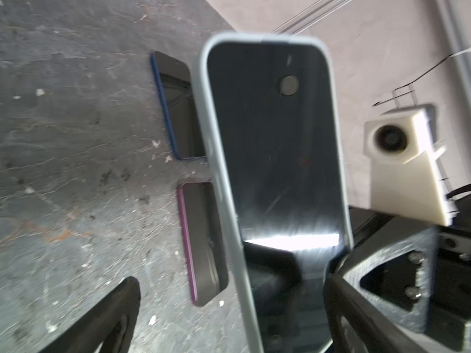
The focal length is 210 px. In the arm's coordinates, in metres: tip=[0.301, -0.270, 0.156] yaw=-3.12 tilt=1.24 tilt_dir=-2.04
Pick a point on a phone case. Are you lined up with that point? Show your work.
Phone case: pixel (257, 37)
Spot straight below the gripper: (231, 292)
Gap right in the image: about -0.043 m (measured in the arm's xy plane; from this camera angle, the point appears right of the landing spot)
Gap up in the image: about 0.082 m
Image right, in the arm's axes = (cos(yaw), sin(yaw)) = (cos(-3.12), sin(-3.12)) = (-1.000, -0.022)
Image up, in the arm's axes = (-sin(yaw), cos(yaw)) = (0.022, -1.000)
Move = gap right * image right + gap up * image up = -0.043 * (-1.000, -0.022) + 0.082 * (0.022, -1.000) = (0.045, -0.081) m
Goal = tip + move = (0.301, -0.270) + (0.045, -0.081) = (0.346, -0.351) m
Distance to move = sqrt(0.045^2 + (-0.081)^2) = 0.093 m
Lined up (within 0.02 m)? 0.093 >= 0.02, so no
